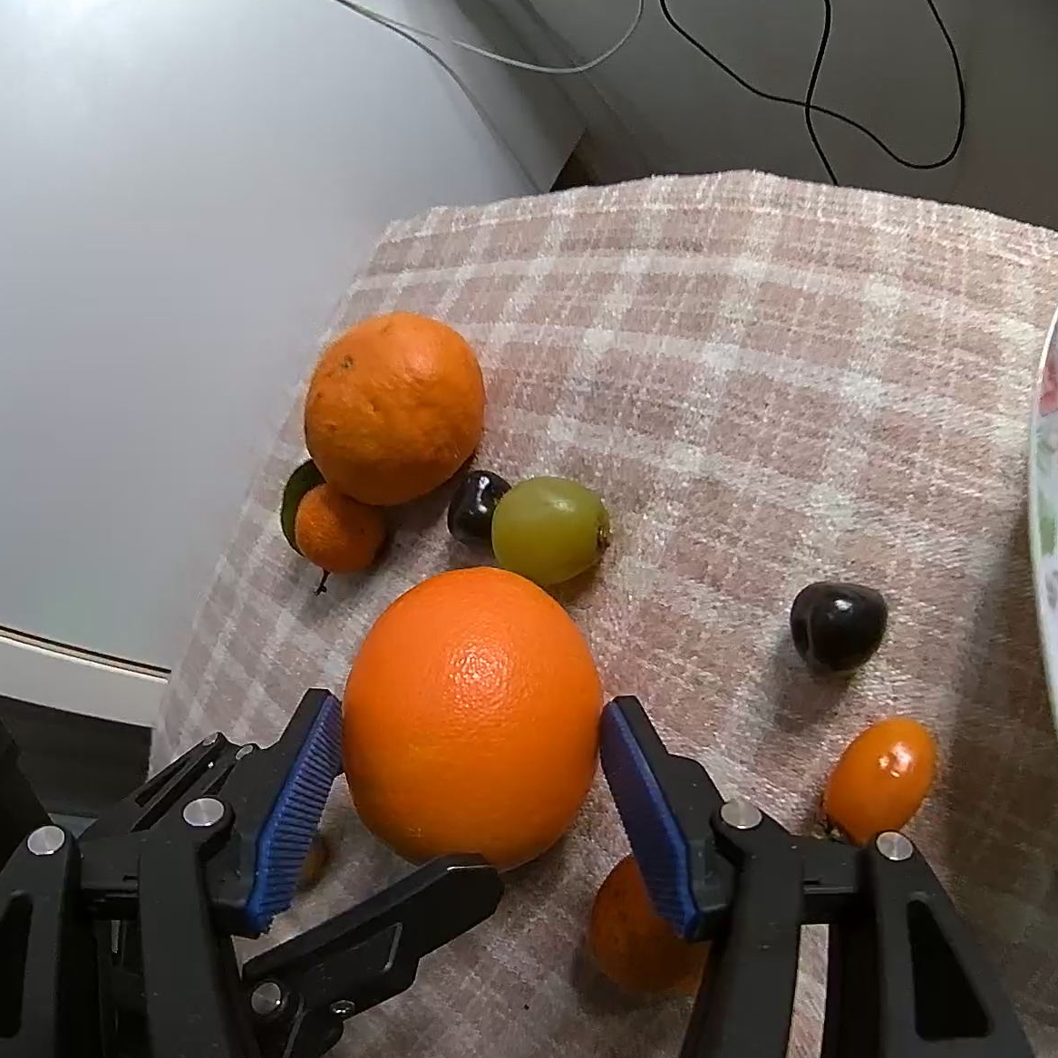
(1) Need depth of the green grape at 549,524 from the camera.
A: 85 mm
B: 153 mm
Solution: B
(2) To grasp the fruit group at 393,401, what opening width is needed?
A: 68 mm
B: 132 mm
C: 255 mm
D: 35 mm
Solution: A
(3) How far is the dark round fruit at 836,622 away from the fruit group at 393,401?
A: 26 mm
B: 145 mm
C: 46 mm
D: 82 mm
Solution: B
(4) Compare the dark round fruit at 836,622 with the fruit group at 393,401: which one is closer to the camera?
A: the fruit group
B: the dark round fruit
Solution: B
